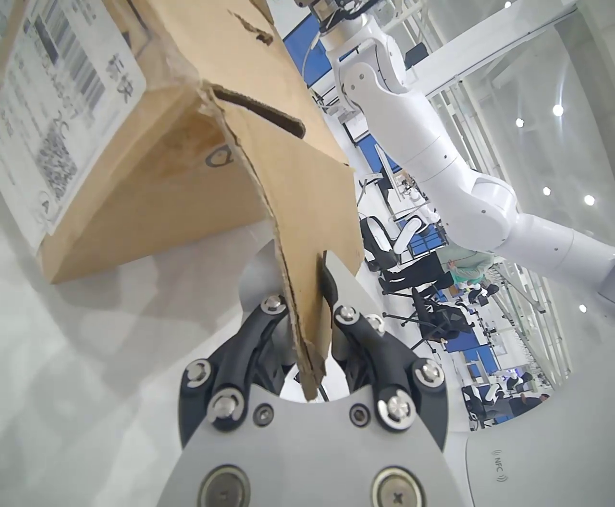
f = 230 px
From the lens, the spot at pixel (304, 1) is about 28 cm away.
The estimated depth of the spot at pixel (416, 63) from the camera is 572 cm.
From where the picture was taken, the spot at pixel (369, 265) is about 294 cm away.
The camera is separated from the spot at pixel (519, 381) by 522 cm.
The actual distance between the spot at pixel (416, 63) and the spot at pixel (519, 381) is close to 847 cm.
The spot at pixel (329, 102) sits 505 cm from the camera.
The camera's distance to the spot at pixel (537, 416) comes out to 27 cm.
